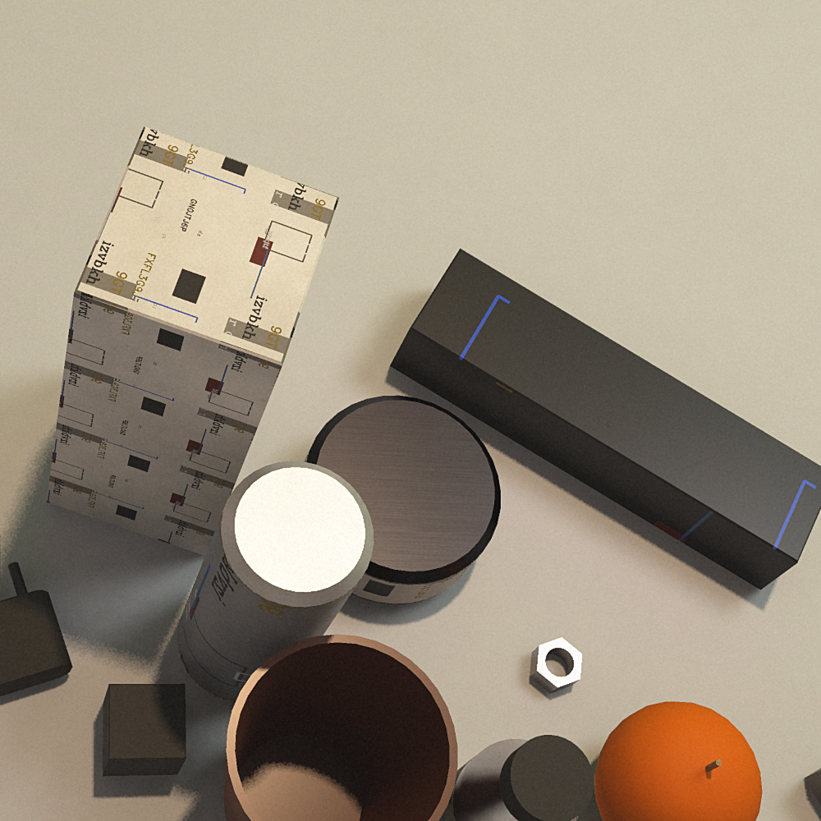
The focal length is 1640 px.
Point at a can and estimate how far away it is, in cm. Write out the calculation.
Pixel: (272, 572)
Endpoints: (211, 542), (331, 622)
Size in the image = sqrt((331 - 211)^2 + (622 - 542)^2) = 144 px
Physical size: about 5.2 cm
Distance from the camera = focal length * physical size / size in the image = 1640 * 5.2 / 144 = 59.2 cm
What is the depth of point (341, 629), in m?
0.689
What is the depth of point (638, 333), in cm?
78.7
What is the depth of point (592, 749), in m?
0.694
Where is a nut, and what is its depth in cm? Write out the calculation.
Pixel: (568, 658)
Endpoints: (535, 648), (576, 681)
Size in the image = sqrt((576 - 535)^2 + (681 - 648)^2) = 53 px
Physical size: about 2.2 cm
Distance from the camera = focal length * physical size / size in the image = 1640 * 2.2 / 53 = 68.1 cm
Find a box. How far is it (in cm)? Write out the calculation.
Pixel: (613, 421)
Endpoints: (424, 306), (807, 538)
Size in the image = sqrt((807 - 424)^2 + (538 - 306)^2) = 448 px
Physical size: about 19.6 cm
Distance from the camera = focal length * physical size / size in the image = 1640 * 19.6 / 448 = 71.8 cm
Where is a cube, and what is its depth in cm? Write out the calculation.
Pixel: (144, 729)
Endpoints: (144, 684), (144, 774)
Size in the image = 774 - 684 = 90 px
Physical size: about 3.6 cm
Distance from the camera = focal length * physical size / size in the image = 1640 * 3.6 / 90 = 65.6 cm
